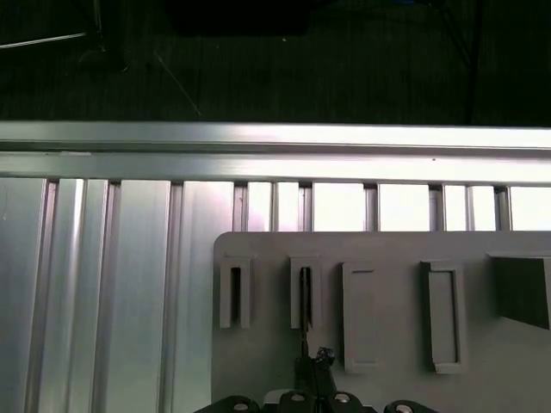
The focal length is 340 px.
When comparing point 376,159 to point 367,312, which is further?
point 376,159

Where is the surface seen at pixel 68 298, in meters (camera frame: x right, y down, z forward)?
(-0.124, 0.053, 0.202)

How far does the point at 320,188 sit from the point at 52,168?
6.53 inches

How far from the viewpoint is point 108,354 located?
0.200 m

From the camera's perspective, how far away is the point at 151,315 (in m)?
0.201

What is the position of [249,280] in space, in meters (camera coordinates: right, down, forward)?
(-0.013, 0.036, 0.175)

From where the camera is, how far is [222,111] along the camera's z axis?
100.7 cm

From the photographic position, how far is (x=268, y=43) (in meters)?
1.036

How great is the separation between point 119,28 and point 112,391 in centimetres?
114.0

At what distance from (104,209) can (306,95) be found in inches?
35.38

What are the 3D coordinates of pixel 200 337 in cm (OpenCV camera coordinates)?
(-4.4, 7.5, 20.0)

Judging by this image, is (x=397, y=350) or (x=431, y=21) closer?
(x=397, y=350)

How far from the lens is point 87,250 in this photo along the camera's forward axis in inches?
8.04

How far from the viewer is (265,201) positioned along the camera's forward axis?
20.7 centimetres

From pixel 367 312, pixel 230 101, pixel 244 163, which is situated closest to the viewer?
pixel 367 312

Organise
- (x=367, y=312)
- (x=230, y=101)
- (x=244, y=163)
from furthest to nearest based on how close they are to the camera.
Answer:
(x=230, y=101)
(x=244, y=163)
(x=367, y=312)

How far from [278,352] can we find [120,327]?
0.095m

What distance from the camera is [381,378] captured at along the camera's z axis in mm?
191

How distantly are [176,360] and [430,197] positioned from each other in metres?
0.181

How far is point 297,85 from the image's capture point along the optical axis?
1.018 meters

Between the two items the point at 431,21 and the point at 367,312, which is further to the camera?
the point at 431,21

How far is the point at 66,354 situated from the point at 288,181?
167mm

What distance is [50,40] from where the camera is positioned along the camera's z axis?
103.6 centimetres
